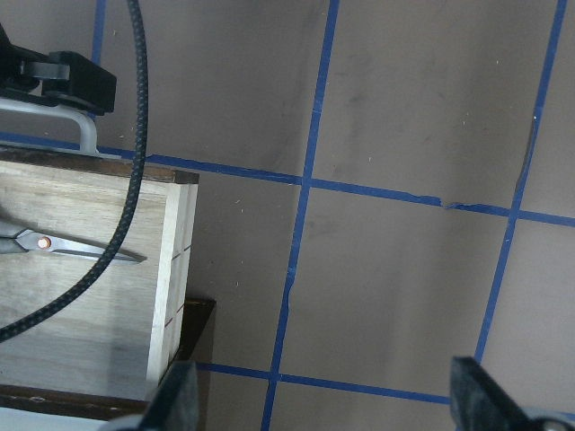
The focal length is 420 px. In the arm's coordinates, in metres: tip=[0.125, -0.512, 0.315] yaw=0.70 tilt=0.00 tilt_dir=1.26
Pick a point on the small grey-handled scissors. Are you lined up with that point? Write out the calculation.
Small grey-handled scissors: pixel (19, 238)
Where the gripper would land: (301, 240)
Gap right in the picture ≈ -0.240 m
Gap up in the picture ≈ 0.027 m
Picture right, in the arm's axes = (cos(yaw), sin(yaw)) = (cos(0.70), sin(0.70)) = (0.765, 0.644)
Picture up, in the arm's axes = (-sin(yaw), cos(yaw)) = (-0.644, 0.765)
Move = gap right × picture right + gap up × picture up = -0.240 × (0.765, 0.644) + 0.027 × (-0.644, 0.765) = (-0.201, -0.134) m
New position = tip + move = (0.125, -0.512) + (-0.201, -0.134) = (-0.076, -0.646) m
Distance to move = √((-0.201)² + (-0.134)²) = 0.242 m
Lined up (within 0.02 m)? 0.242 ≥ 0.02, so no
